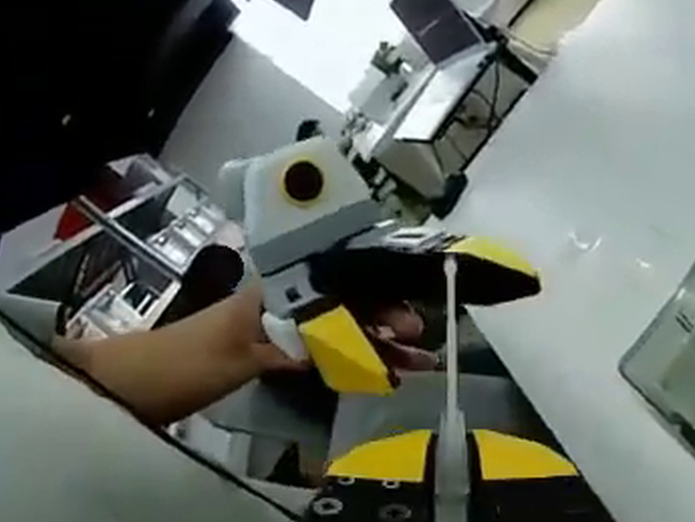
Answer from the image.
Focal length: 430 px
What's the distance from my viewpoint to the point at [307, 103]? Reply in plain English. Somewhere near 403 centimetres.
The point at [581, 3] from the point at [512, 212], distance? Reply in plain English. Somewhere around 347 centimetres.
How far is the point at [216, 142] from me, looking through this camera? Reply in plain English. Maybe 413 centimetres.
Depth-wise, which is further back, the point at [512, 212] or the point at [196, 134]? Reply in plain English. I'd go with the point at [196, 134].
Work out how far the point at [216, 142] is from the point at [516, 424]. Reply in plain English. It's about 429 centimetres.
